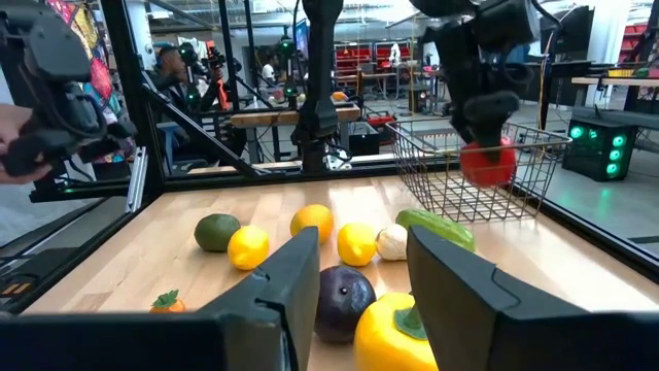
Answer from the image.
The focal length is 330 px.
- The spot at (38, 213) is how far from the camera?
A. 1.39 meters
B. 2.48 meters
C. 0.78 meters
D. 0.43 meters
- B. 2.48 meters
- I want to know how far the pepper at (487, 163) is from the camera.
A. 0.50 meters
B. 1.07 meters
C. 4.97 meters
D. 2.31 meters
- A. 0.50 meters
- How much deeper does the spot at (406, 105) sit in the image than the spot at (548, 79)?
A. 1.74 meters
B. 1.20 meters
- B. 1.20 meters
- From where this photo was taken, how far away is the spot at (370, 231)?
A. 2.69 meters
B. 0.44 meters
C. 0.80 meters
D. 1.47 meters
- B. 0.44 meters
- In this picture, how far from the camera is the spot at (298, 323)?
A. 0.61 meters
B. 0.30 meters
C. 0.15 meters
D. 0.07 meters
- D. 0.07 meters
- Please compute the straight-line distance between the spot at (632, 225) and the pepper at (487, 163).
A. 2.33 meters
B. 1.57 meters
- A. 2.33 meters
